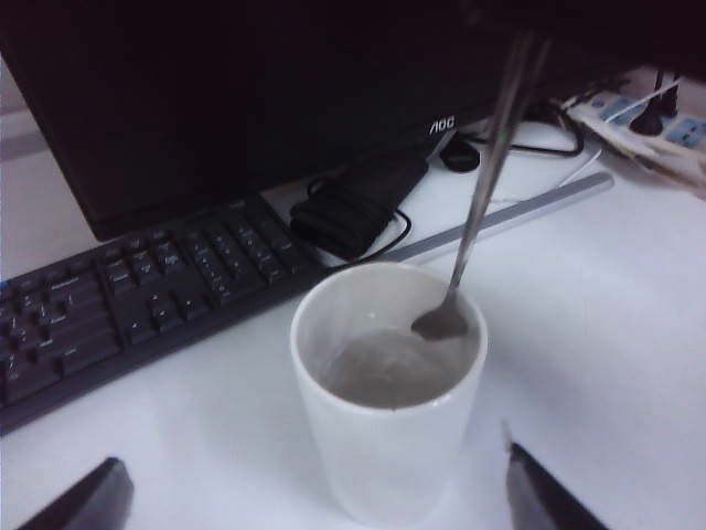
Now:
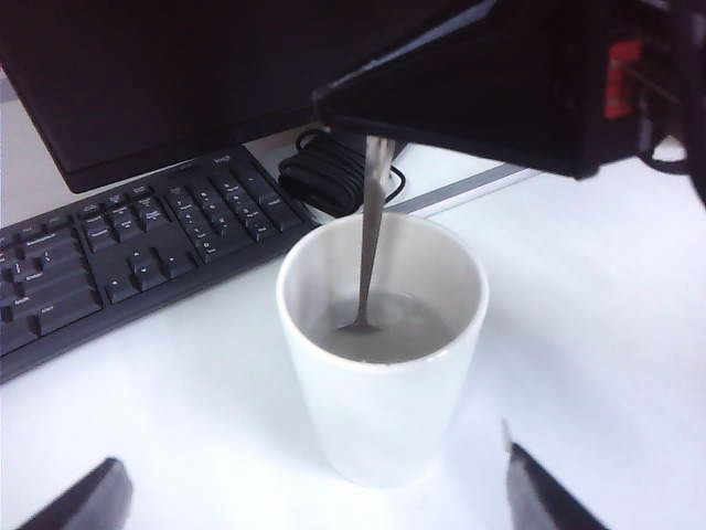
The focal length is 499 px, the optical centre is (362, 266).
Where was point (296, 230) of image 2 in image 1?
[307, 272]
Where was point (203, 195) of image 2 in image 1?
[219, 240]
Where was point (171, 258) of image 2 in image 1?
[188, 302]
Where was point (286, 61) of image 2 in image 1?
[299, 117]
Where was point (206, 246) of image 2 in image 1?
[222, 290]
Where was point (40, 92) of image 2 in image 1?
[72, 150]
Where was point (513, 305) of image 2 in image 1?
[518, 345]
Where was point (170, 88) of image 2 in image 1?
[191, 145]
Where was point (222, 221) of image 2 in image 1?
[236, 265]
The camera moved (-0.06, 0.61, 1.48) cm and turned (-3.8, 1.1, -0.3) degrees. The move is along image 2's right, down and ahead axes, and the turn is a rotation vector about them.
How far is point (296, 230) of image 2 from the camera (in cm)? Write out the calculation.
In image 1: (307, 272)
Lens distortion: small
Corrected for the turn = (307, 272) rotated by (3.8, -1.1, 0.3) degrees = (297, 239)
Parallax in y = 239 − 230 = 9 px, too small to triangulate
Depth by eye ≈ 37.1 cm
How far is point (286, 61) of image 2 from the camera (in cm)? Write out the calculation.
In image 1: (299, 117)
Lens distortion: small
Corrected for the turn = (299, 117) rotated by (3.8, -1.1, 0.3) degrees = (289, 79)
Parallax in y = 79 − 61 = 18 px
Pixels from centre = 79 − 266 = -187 px
Depth = (focal length × move down − pixels from centre × move ahead) / parallax = (499 × 0.61 − (-187) × 1.48) / 18 = (304.39 − (-276.76)) / 18 = 581.15 / 18 = 32.3 cm
